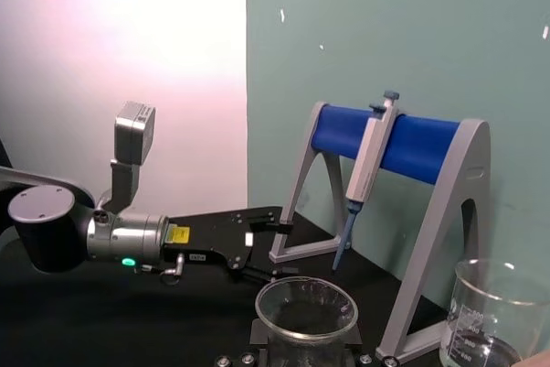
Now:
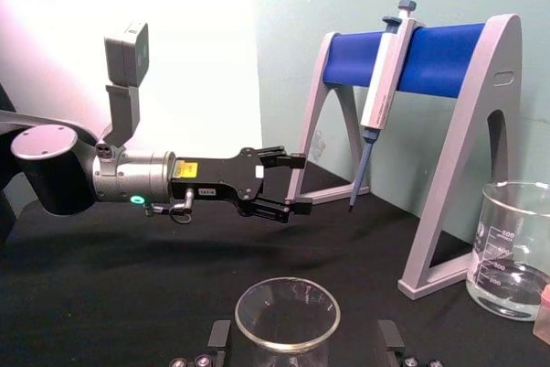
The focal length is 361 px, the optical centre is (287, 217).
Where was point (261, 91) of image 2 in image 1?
[250, 138]
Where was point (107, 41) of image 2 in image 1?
[117, 126]
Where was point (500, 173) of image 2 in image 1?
[471, 251]
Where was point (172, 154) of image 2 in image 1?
[166, 218]
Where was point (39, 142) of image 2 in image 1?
[37, 205]
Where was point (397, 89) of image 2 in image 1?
[380, 167]
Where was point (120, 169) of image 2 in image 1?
[114, 233]
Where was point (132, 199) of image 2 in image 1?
[124, 262]
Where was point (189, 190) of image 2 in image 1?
[180, 256]
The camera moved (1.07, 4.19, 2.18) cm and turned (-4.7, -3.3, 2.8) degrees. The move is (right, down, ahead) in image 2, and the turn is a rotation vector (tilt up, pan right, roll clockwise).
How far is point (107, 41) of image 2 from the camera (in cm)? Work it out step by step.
In image 1: (117, 126)
Lens distortion: small
Without the rotation = (117, 126) rotated by (4.7, 3.3, -2.8) degrees = (133, 105)
Disparity in y = 105 − 41 = 64 px
Pixels from centre = 105 − 217 = -112 px
Depth = (focal length × move down − pixels from centre × move ahead) / disparity = (361 × 4.19 − (-112) × 2.18) / 64 = (1512.59 − (-244.16)) / 64 = 1756.75 / 64 = 27.4 cm
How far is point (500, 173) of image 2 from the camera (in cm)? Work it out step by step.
In image 1: (471, 251)
Lens distortion: small
Without the rotation = (471, 251) rotated by (4.7, 3.3, -2.8) degrees = (498, 212)
Disparity in y = 212 − 173 = 39 px
Pixels from centre = 212 − 217 = -5 px
Depth = (focal length × move down − pixels from centre × move ahead) / disparity = (361 × 4.19 − (-5) × 2.18) / 39 = (1512.59 − (-10.9)) / 39 = 1523.49 / 39 = 39.1 cm
